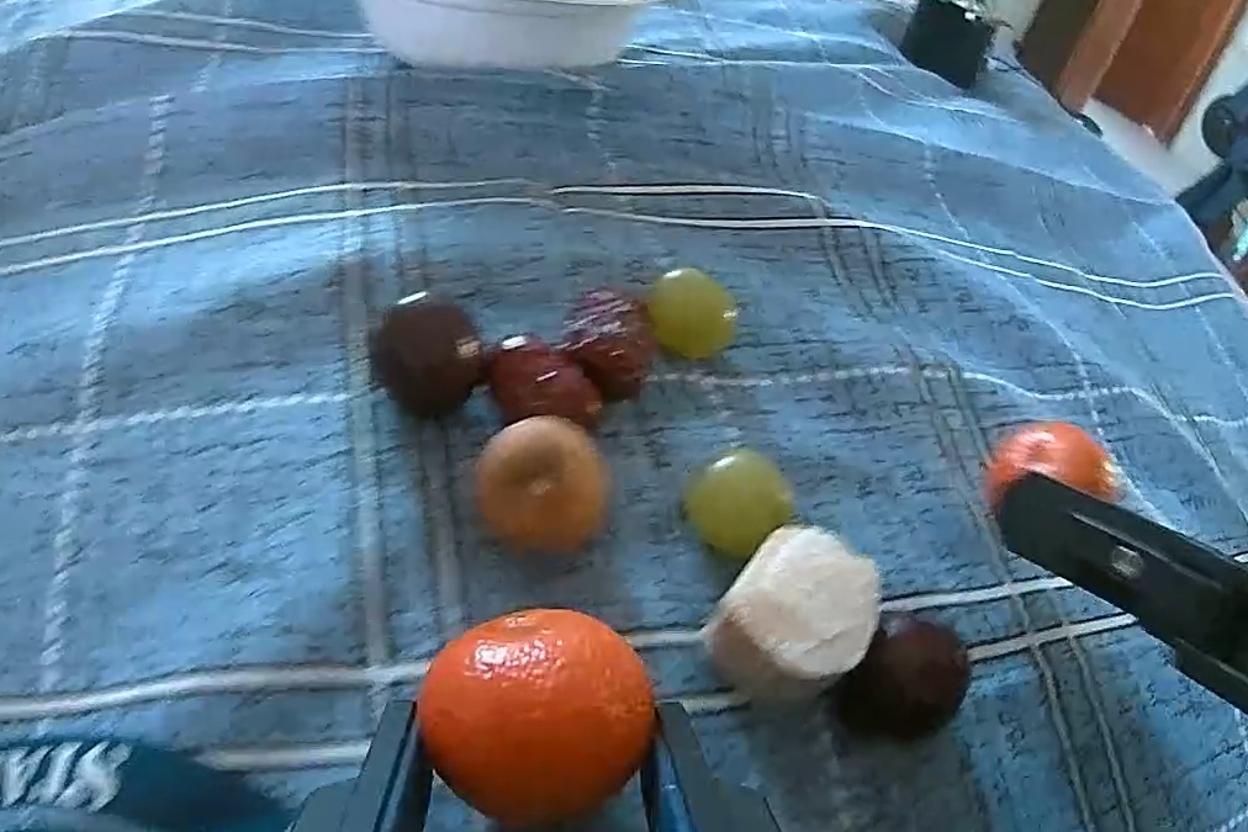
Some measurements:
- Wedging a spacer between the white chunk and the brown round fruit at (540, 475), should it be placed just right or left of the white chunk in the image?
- left
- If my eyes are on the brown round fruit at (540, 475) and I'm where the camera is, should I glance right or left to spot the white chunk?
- right
